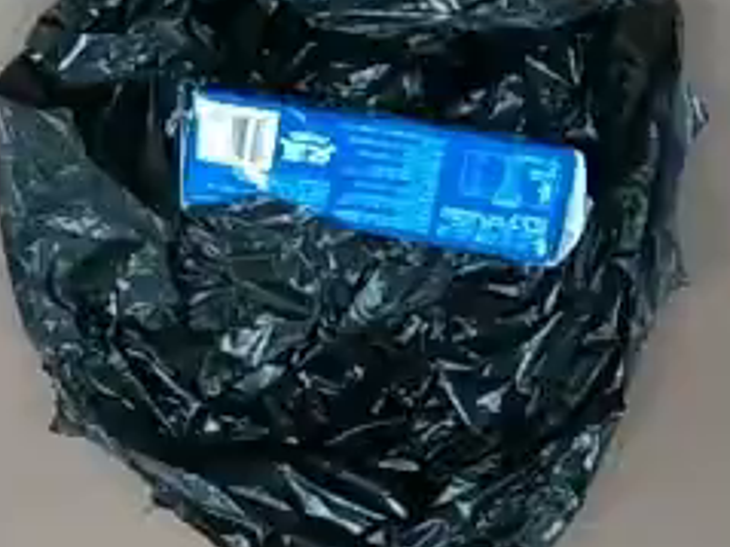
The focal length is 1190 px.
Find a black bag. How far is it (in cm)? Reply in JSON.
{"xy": [365, 411], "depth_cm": 62.7}
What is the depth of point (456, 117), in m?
0.578
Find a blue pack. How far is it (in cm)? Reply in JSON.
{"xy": [468, 190], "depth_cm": 53.7}
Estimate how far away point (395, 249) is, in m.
0.597
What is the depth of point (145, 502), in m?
0.652
